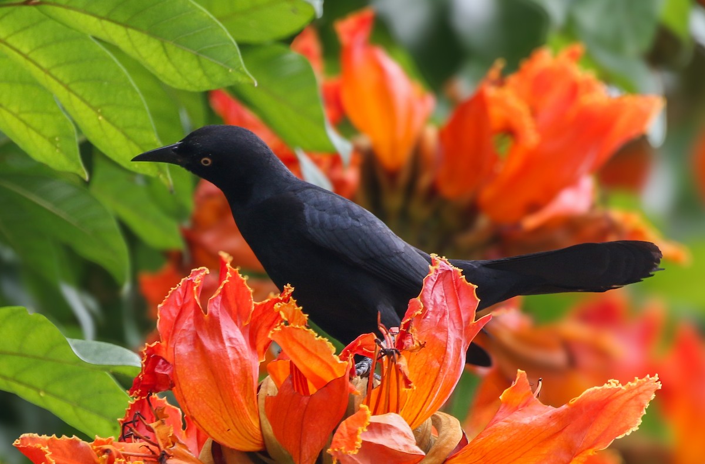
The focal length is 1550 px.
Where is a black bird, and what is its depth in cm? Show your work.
Pixel: (365, 248)
Endpoints: (133, 159), (648, 273)
Size in pixels = sqrt((648 - 133)^2 + (273 - 159)^2) = 527 px
True size ≈ 25.5 cm
Depth = focal length * true size / size in pixels = 1550 * 25.5 / 527 = 75.0 cm
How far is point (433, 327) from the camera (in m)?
0.63
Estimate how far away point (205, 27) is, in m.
0.68
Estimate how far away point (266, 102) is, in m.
0.85
